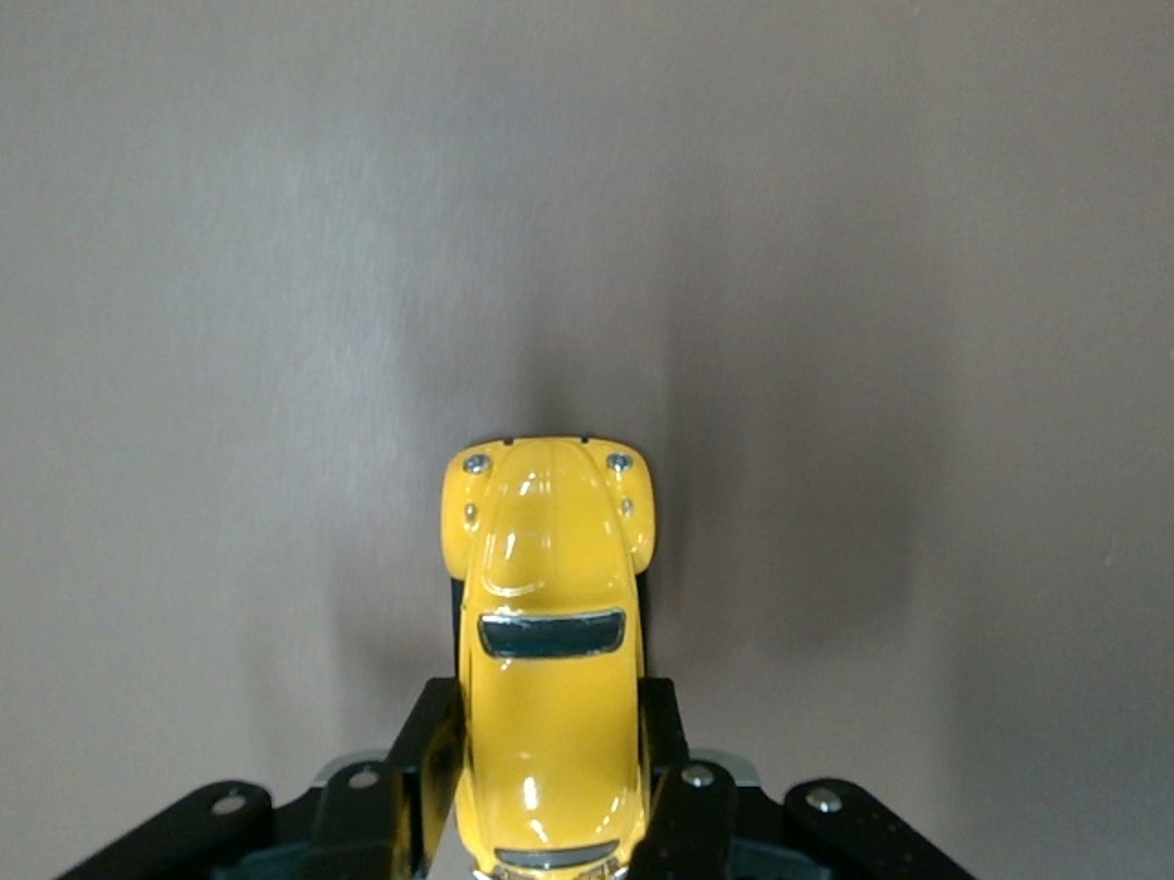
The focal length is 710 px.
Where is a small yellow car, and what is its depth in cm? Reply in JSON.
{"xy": [547, 517], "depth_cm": 14.9}
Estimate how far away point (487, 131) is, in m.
0.162
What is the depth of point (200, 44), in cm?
15.7
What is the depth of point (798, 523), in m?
0.175
